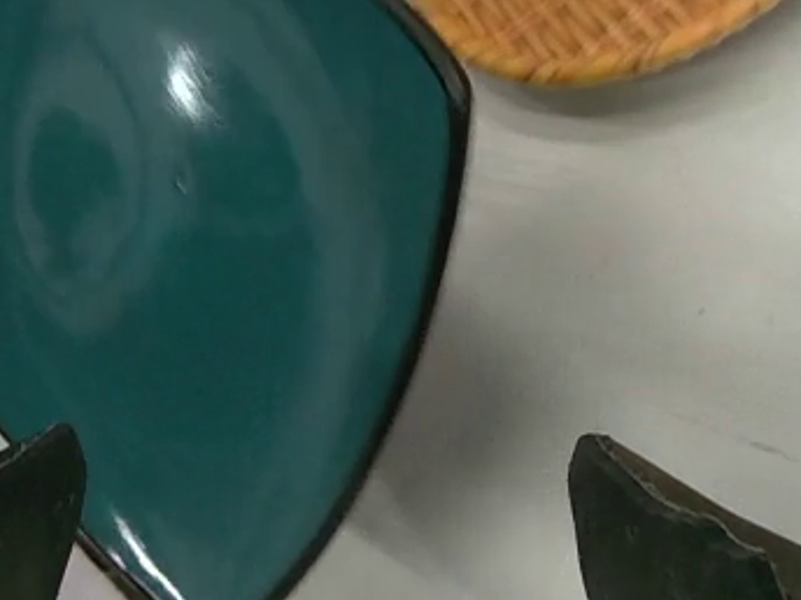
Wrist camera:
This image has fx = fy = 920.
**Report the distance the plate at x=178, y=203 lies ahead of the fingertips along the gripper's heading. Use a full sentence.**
In the pointing direction, the distance still to close between the jaws and the plate at x=178, y=203 is 3.5 inches.

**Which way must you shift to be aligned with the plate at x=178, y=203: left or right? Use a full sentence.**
To reach the plate at x=178, y=203, the hand has to go left.

